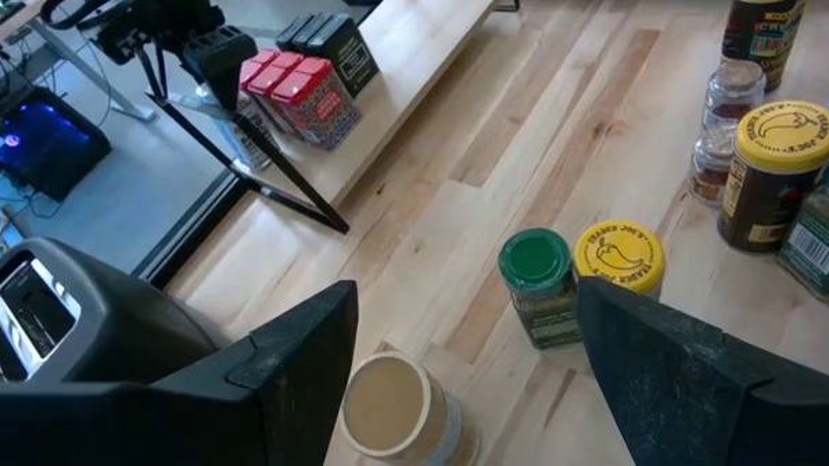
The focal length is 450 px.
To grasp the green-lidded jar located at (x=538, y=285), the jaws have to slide right.
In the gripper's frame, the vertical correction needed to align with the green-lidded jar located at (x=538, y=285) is 7.3 cm down.
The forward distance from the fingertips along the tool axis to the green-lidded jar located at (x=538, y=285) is 14.3 cm.
